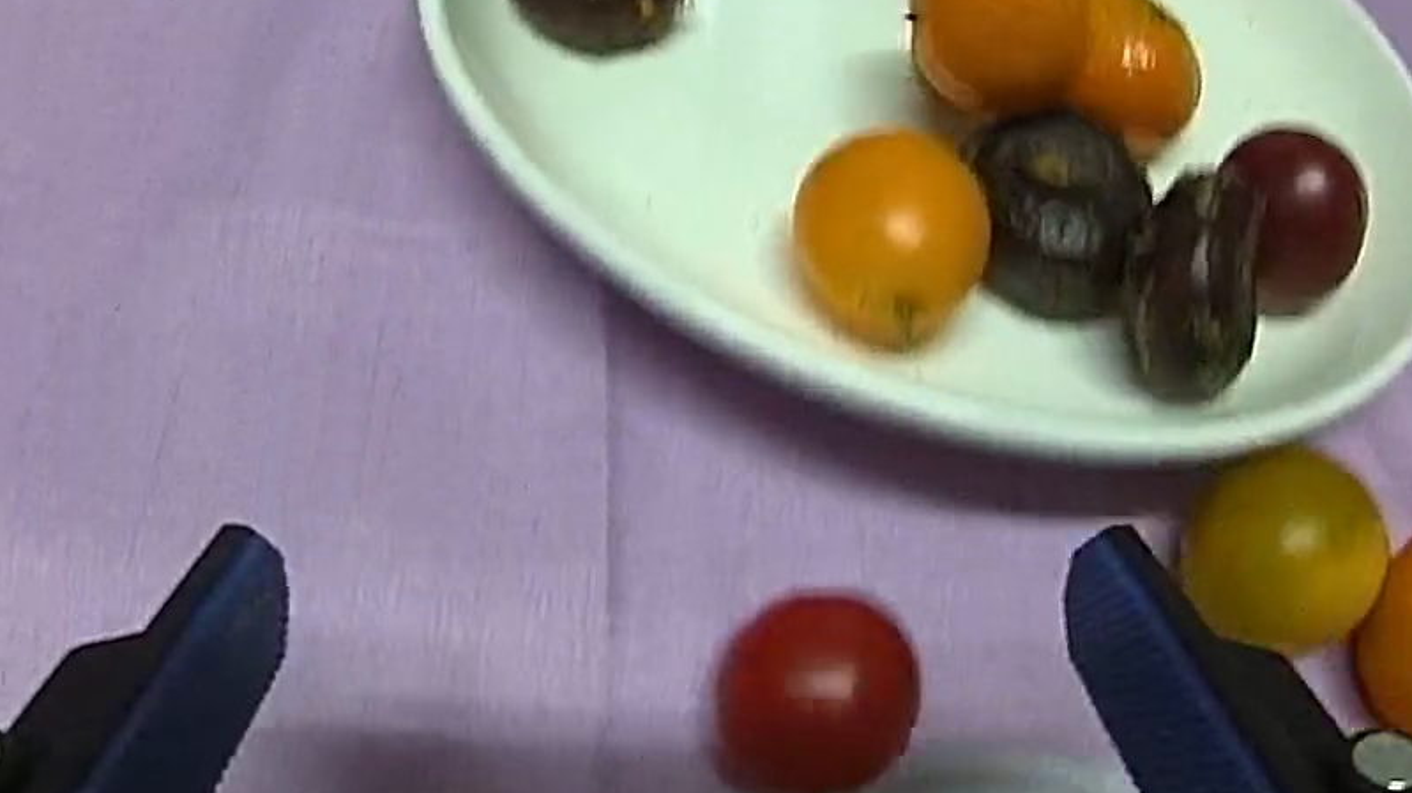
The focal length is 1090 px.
Is the small orange fruit seen at (893, 228) wider than a width of 1.6 cm?
A: Yes B: No

A

In the image, does the small orange fruit seen at (893, 228) appear up or down from the red tomato seen at (813, 700)?
A: up B: down

A

